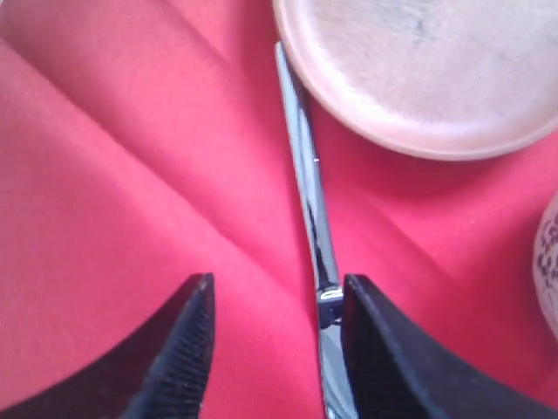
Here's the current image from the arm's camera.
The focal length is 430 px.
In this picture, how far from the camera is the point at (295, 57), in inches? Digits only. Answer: 6.9
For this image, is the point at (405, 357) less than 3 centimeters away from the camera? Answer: no
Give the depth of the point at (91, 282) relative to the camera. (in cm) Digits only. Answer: 17.6
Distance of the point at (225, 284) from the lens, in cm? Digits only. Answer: 17.9
